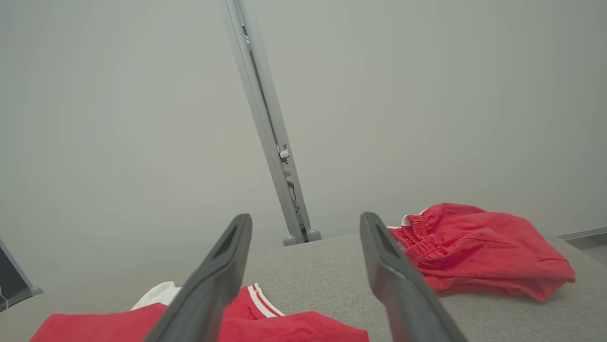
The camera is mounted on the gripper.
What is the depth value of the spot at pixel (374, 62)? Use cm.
The spot at pixel (374, 62) sits about 64.6 cm away.
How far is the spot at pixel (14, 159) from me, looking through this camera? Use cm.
Roughly 74.7 cm.
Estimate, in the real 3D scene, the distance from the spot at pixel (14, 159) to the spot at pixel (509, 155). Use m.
Best guess: 1.385 m.
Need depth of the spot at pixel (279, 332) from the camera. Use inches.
It's 9.7 in away.
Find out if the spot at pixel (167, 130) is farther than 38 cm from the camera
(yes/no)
Yes.
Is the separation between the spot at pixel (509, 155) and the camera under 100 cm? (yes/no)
Yes.
